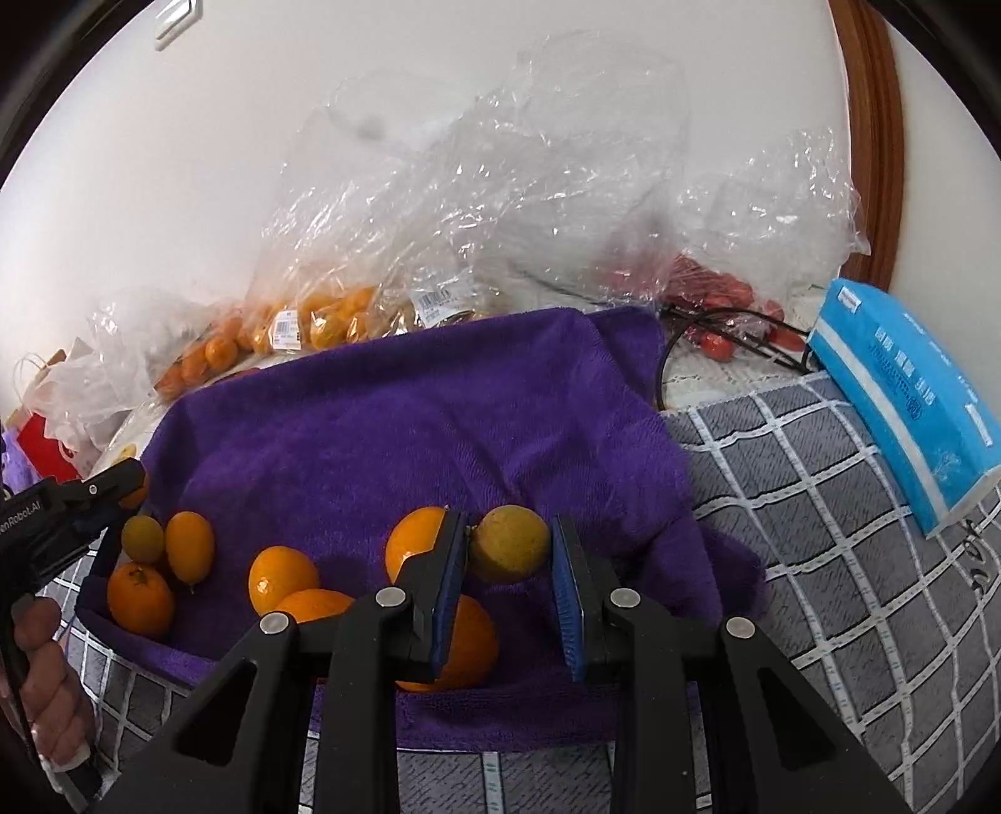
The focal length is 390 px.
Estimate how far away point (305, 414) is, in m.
0.240
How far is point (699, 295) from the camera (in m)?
0.242
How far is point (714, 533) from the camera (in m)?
0.135
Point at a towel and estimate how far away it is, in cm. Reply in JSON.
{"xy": [407, 432], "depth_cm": 21.2}
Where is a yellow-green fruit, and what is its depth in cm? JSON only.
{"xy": [510, 543], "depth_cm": 10.9}
